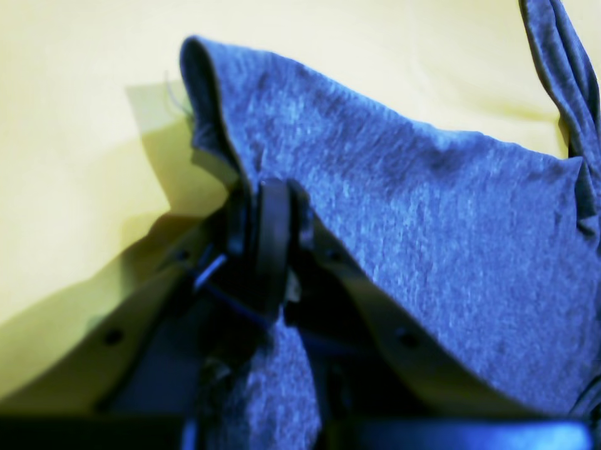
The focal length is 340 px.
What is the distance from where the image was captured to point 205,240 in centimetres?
9.2

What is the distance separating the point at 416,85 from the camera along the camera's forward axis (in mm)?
199

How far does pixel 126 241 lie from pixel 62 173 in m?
0.026

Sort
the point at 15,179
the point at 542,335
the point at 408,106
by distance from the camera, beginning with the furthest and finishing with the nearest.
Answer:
the point at 542,335, the point at 408,106, the point at 15,179

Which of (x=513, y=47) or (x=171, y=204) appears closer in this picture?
(x=171, y=204)

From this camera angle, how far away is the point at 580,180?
0.320 m

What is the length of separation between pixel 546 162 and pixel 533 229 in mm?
51

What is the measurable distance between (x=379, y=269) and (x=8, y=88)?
0.498ft

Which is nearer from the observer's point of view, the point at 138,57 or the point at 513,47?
the point at 138,57

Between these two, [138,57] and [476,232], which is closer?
[138,57]

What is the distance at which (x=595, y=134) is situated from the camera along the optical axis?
36.3 centimetres

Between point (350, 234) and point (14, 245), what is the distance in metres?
0.120

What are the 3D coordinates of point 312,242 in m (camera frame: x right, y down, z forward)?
(0.003, 0.005, 0.094)

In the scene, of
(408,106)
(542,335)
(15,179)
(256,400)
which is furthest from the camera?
(542,335)

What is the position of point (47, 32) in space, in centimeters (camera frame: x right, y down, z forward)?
(-7.1, -5.4, 8.8)

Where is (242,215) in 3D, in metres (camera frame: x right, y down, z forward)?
(-0.017, -0.003, 0.096)

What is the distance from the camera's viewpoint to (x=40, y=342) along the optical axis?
3.38 inches

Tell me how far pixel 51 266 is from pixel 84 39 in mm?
67

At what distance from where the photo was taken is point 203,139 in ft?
0.360

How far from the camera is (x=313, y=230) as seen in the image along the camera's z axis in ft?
0.323

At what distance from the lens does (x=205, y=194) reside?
11.3 cm

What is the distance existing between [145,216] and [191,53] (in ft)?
0.176

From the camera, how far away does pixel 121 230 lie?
0.327ft
